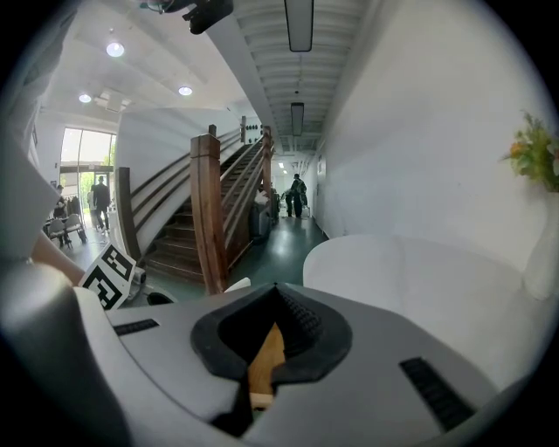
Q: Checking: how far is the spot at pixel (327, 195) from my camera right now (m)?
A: about 2.51 m
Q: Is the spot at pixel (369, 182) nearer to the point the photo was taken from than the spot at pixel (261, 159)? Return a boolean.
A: true
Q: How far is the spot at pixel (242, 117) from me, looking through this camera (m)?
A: about 4.39 m
